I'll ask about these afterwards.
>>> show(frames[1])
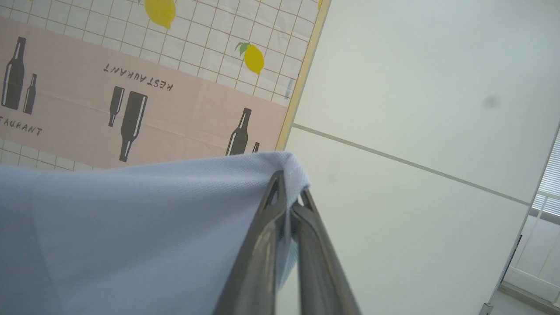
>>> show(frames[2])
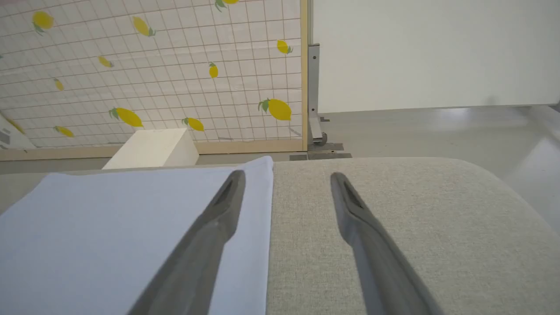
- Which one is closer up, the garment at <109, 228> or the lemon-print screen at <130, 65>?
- The garment
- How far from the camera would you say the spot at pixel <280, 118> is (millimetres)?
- 824 millimeters
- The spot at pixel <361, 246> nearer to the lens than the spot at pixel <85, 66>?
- Yes
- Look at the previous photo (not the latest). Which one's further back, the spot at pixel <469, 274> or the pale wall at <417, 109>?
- The spot at pixel <469, 274>
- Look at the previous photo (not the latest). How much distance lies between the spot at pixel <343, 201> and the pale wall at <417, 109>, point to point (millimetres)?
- 406 millimeters
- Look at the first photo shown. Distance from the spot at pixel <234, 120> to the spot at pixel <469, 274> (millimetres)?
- 1167 millimeters
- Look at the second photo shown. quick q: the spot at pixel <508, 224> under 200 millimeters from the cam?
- No
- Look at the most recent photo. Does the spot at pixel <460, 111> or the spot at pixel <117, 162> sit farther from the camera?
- The spot at pixel <460, 111>
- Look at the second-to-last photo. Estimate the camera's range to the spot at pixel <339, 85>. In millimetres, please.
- 687 millimeters
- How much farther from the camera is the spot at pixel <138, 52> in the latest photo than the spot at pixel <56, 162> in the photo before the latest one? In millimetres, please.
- 133 millimeters
